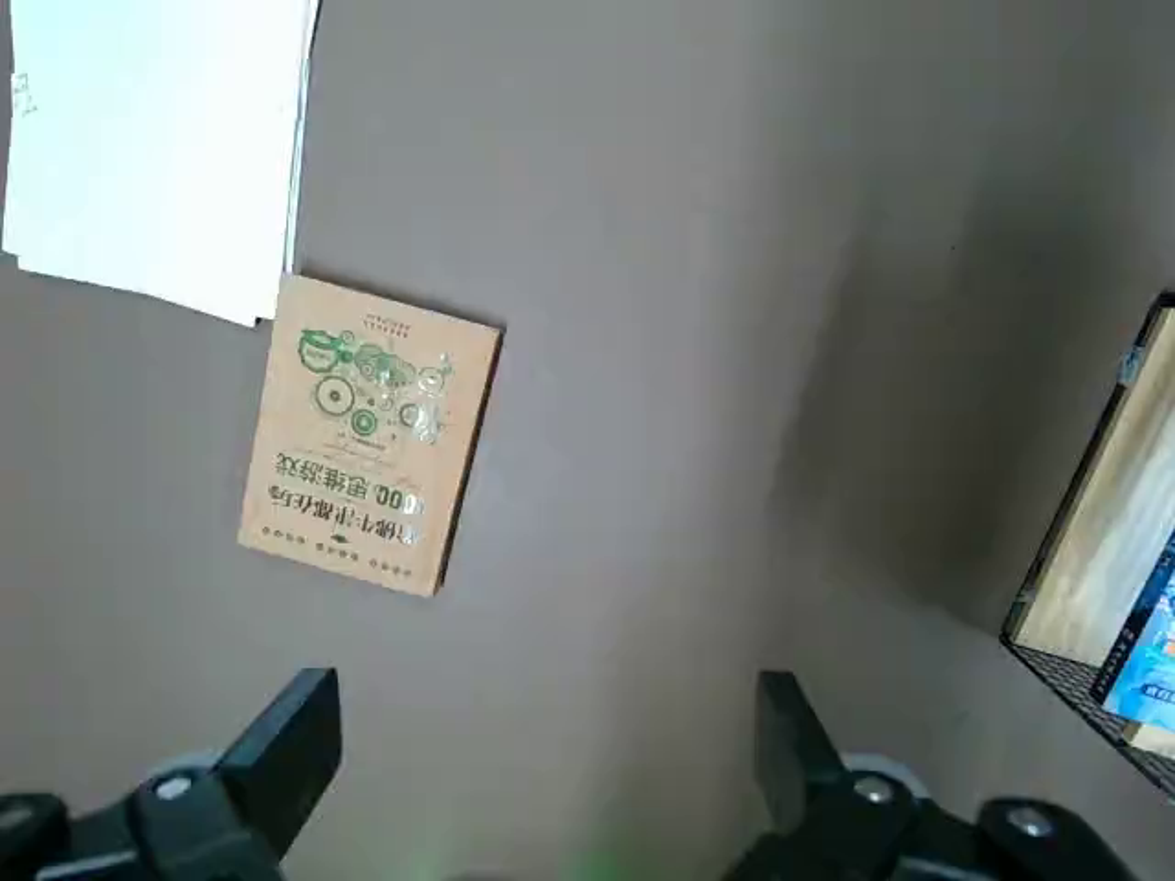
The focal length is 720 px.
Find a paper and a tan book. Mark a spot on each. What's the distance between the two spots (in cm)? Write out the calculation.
Paper: at (160, 111), depth ≈ 53.4 cm
Tan book: at (377, 384), depth ≈ 55.4 cm
Difference across the image ≈ 26.0 cm
Depth difference = 55.4 − 53.4 = 2.0 cm
Straight-line distance = √(difference across the image² + depth difference²) = √(26.0² + 2.0²) = 26.1 cm
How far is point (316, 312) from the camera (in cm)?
54.3
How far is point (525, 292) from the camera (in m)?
0.551
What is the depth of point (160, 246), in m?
0.556
